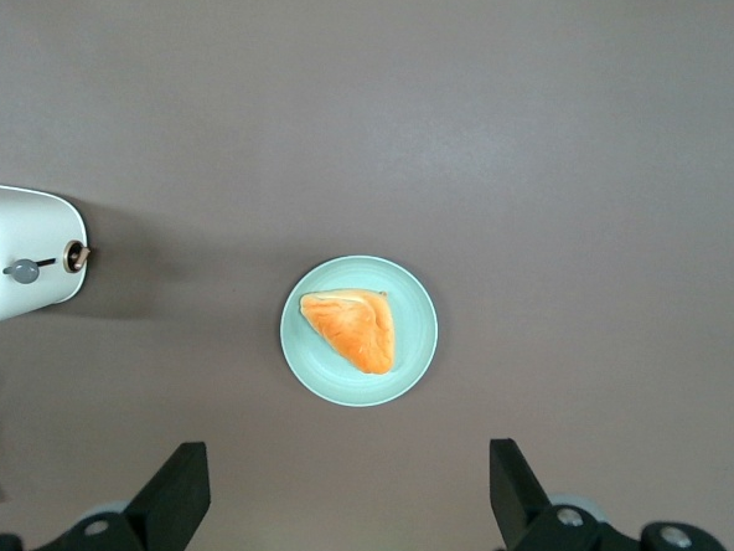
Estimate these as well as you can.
What's the as-the-crow-flies distance from the spot at x=318, y=516 to the spot at x=211, y=246 (m)? Number only. Answer: 0.404
How far from the camera would you say the spot at x=368, y=153 is (m)? Number only. Answer: 0.593
Not the pixel distance, the real one: how far is the spot at x=376, y=155 from the spot at x=587, y=288 (m)? Number only. Answer: 0.328
Could you estimate how far the spot at x=376, y=155 is from the camera (m)? Number only. Answer: 0.593
Quick sanity check: the spot at x=469, y=372 more than 0.3 meters out from the camera? True or false? Answer: true
How far away does the spot at x=318, y=516 sit from the point where this was shot (m)? Number only. Answer: 0.676
